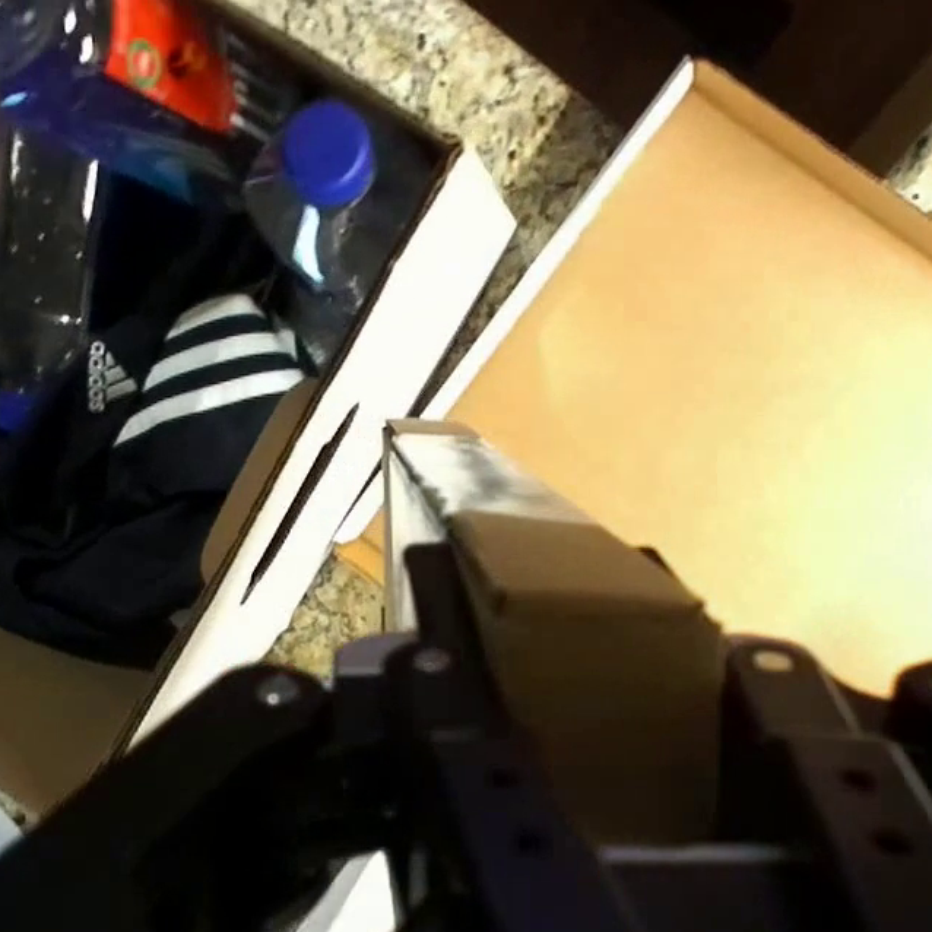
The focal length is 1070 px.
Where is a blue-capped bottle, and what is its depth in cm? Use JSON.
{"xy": [325, 177], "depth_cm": 34.8}
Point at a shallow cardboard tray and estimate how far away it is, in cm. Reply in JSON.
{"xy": [796, 405], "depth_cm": 59.0}
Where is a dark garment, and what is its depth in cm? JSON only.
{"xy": [51, 564], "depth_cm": 54.2}
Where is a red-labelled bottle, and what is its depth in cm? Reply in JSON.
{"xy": [170, 60], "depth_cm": 39.4}
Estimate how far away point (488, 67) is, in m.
0.598
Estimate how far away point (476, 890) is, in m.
0.084
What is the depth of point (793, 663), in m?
0.128
